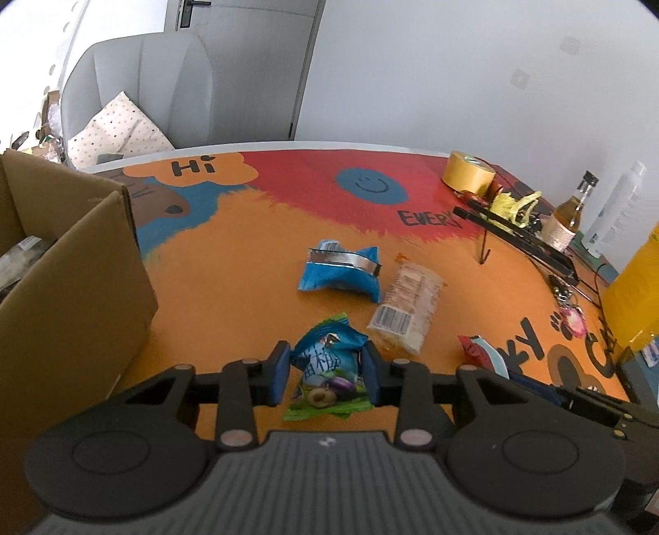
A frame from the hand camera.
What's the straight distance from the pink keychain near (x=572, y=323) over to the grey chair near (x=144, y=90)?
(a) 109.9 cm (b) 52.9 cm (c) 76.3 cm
a
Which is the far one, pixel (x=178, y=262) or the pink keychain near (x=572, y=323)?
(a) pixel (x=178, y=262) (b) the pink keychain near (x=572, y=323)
b
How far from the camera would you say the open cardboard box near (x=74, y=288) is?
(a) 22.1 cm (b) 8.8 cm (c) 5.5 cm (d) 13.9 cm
b
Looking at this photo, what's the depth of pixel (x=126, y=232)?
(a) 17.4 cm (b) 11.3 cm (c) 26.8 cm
b
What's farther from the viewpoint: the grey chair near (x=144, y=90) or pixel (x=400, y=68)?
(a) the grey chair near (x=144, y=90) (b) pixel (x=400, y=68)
b
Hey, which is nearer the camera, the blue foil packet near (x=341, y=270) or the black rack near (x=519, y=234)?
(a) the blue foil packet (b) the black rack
a
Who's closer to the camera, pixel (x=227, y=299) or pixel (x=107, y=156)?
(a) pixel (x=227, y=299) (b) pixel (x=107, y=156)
a
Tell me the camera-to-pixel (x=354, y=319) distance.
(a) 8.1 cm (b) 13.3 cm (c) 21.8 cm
c
